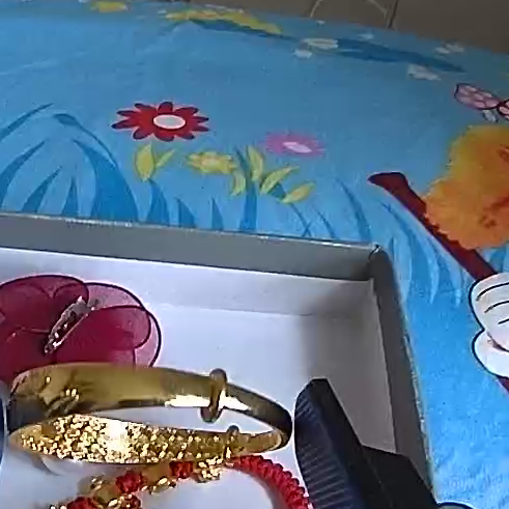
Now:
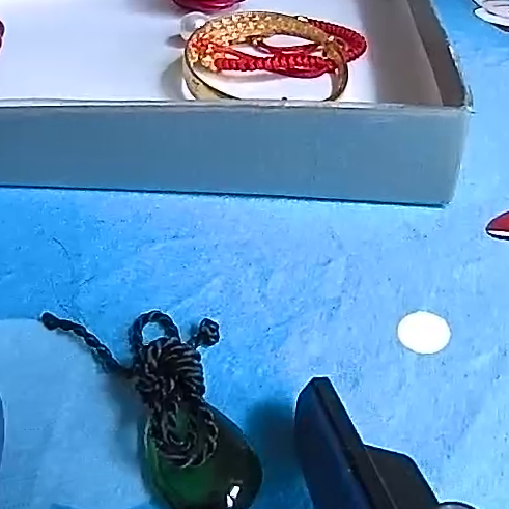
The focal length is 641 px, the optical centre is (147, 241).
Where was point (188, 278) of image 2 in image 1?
out of view
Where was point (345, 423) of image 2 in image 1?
on the gripper
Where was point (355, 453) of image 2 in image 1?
on the gripper
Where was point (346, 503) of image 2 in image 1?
on the gripper
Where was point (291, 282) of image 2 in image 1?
out of view
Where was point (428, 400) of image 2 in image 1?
out of view
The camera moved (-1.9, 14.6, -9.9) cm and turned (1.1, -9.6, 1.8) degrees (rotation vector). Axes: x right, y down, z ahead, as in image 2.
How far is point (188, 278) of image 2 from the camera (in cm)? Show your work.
Same point in image 1: out of view, so can't triangulate
Depth: about 16.0 cm
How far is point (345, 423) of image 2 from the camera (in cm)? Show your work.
Same point in image 1: it moves with the camera, so can't triangulate
Depth: about 9.8 cm
